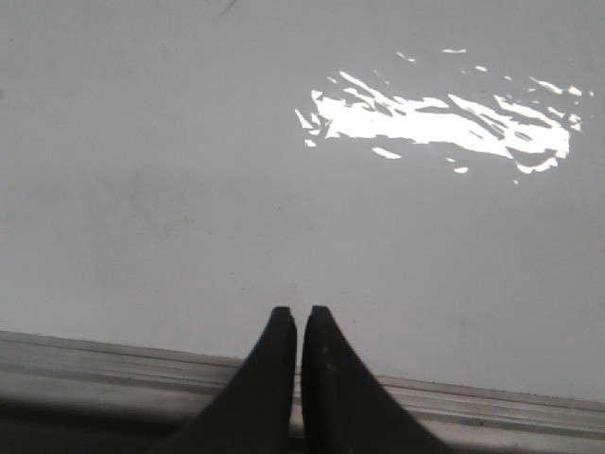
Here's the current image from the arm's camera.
The surface at x=17, y=35 sits 7 inches from the camera.
The distance separating the surface at x=463, y=60 and the surface at x=187, y=182 is roughly 5 inches.
The image puts the surface at x=13, y=215 at a depth of 7 inches.
